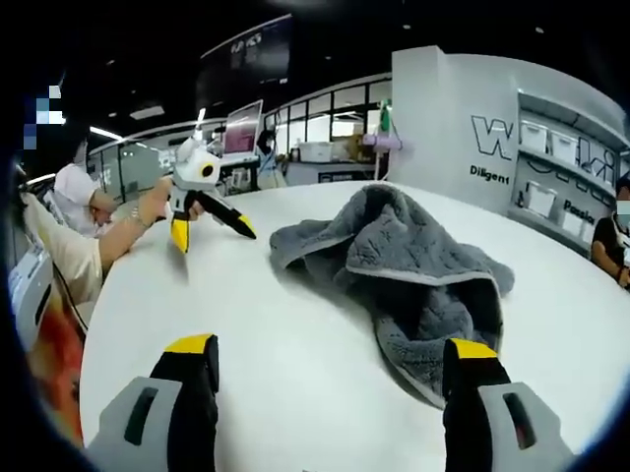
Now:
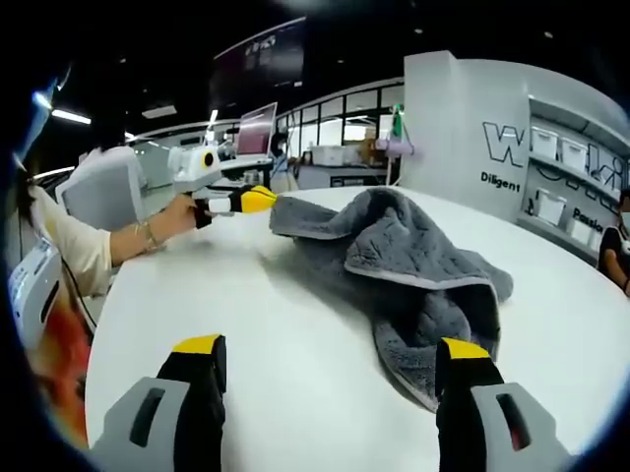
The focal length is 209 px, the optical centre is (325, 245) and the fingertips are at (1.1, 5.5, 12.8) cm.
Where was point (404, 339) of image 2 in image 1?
[406, 334]
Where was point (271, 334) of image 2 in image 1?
[265, 331]
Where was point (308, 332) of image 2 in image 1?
[304, 328]
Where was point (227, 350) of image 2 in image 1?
[219, 350]
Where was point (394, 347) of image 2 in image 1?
[397, 341]
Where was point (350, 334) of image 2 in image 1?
[350, 330]
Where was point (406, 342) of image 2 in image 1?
[408, 336]
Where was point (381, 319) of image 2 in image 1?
[383, 314]
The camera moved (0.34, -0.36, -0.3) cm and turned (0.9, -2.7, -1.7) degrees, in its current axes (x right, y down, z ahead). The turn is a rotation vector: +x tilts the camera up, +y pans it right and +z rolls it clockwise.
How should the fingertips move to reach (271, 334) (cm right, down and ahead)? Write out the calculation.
Same point in image 1: (265, 331)
Lens distortion: small
Without the rotation = (265, 331) rotated by (-0.9, 2.7, 1.7) degrees = (273, 332)
Parallax in x = 273 - 271 = 2 px, too small to triangulate
Depth by eye ≈ 17.9 cm
Right of the camera ≈ -5.1 cm
Down from the camera ≈ 8.4 cm
From the fingertips = (right, down, depth) - fingertips = (-5.1, 8.4, 17.9) - (1.1, 5.5, 12.8) = (-6.2, 2.9, 5.1) cm
If I closed now, would that point be between the fingertips? no
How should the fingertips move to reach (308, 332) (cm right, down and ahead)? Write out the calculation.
Same point in image 1: (304, 328)
Lens distortion: small
Without the rotation = (304, 328) rotated by (-0.9, 2.7, 1.7) degrees = (311, 331)
Parallax in x = 311 - 308 = 3 px, too small to triangulate
Depth by eye ≈ 18.4 cm
Right of the camera ≈ -1.6 cm
Down from the camera ≈ 8.2 cm
From the fingertips = (right, down, depth) - fingertips = (-1.6, 8.2, 18.4) - (1.1, 5.5, 12.8) = (-2.7, 2.7, 5.6) cm
If I closed now, would that point be between the fingertips? no
